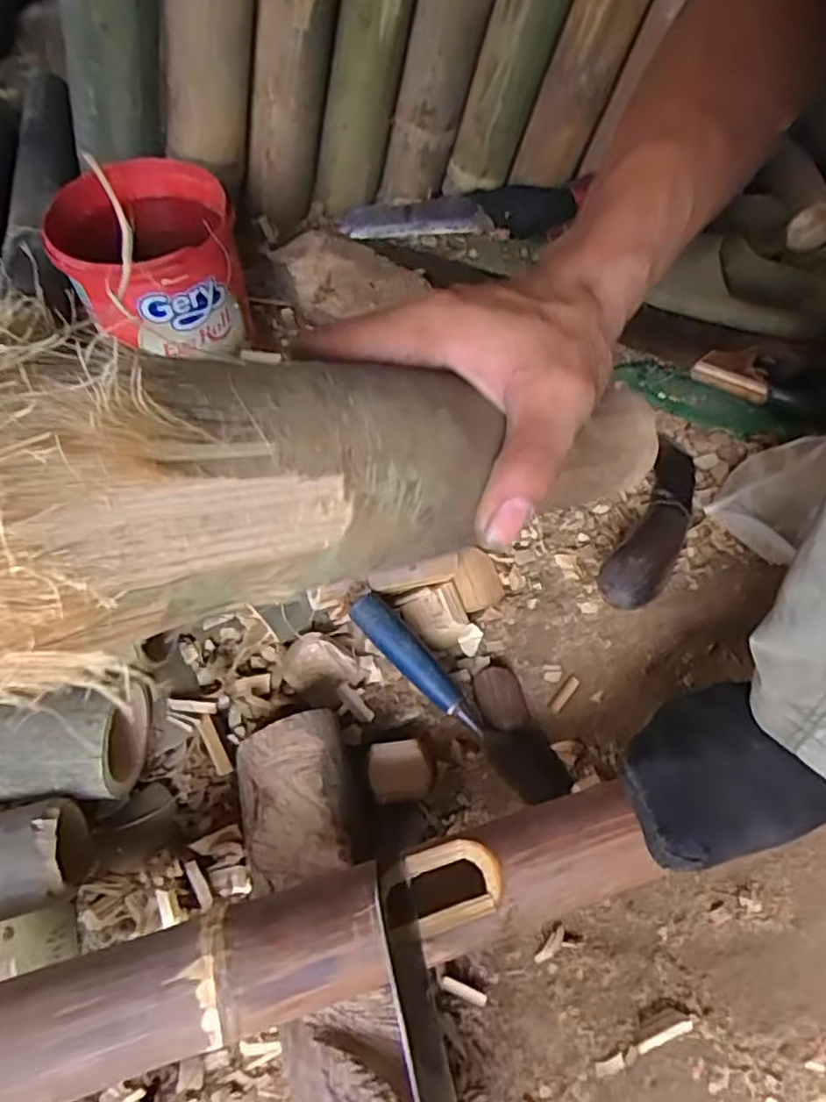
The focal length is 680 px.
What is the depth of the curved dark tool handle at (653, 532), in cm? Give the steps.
Edge pixels: (688, 454), (617, 609)
True span ~ 14.2 cm
Span in the image = sqrt((688 - 617)**2 + (609 - 454)**2) = 170 px
Distance = focal length * true span / span in the image = 680 * 14.2 / 170 = 56.8 cm
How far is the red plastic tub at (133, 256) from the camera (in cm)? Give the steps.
Edge pixels: (47, 254), (239, 254)
True span ~ 15.9 cm
Span in the image = 239 - 47 = 192 px
Distance = focal length * true span / span in the image = 680 * 15.9 / 192 = 56.3 cm
